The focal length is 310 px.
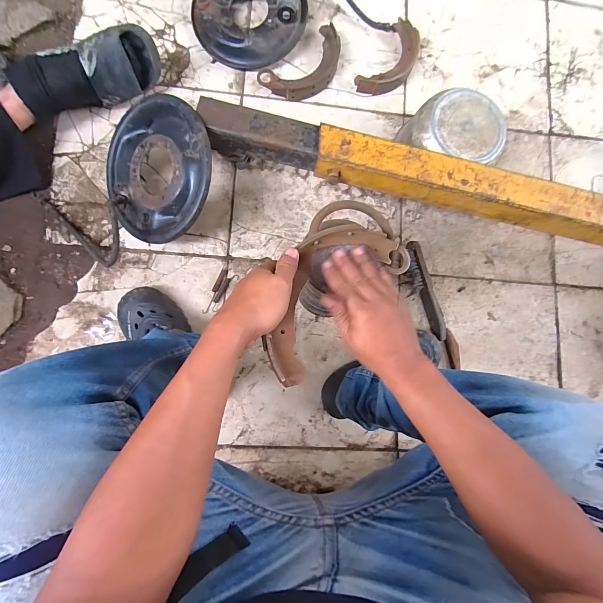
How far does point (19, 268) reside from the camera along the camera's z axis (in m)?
0.657

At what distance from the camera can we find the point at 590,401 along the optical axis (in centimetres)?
33.6

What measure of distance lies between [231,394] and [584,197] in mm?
818

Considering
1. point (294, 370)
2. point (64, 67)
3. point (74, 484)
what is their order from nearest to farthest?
point (74, 484) → point (294, 370) → point (64, 67)

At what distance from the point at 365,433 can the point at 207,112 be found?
715 millimetres

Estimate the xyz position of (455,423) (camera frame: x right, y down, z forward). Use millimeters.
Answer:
(148, 118, 300)

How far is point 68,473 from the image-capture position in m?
0.232

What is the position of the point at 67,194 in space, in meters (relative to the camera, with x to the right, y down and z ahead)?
(-0.516, -0.237, 0.686)

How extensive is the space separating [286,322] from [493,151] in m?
0.616

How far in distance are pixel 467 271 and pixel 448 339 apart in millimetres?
180

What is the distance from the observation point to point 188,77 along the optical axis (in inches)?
29.03

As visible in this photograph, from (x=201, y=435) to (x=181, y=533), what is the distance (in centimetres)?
6.6

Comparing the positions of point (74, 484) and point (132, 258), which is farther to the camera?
point (132, 258)

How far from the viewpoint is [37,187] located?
670 mm

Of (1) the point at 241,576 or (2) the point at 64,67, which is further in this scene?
(2) the point at 64,67

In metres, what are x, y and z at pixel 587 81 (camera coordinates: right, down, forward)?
(0.760, -0.584, 0.827)

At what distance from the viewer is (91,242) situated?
2.215 ft

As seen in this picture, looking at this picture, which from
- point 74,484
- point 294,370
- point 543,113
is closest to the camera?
point 74,484

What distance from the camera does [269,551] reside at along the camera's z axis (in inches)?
11.88

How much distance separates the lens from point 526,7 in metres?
0.840

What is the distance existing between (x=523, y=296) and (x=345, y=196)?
1.652 feet

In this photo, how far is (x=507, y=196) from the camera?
0.600m

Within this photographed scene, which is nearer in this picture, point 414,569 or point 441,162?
point 414,569
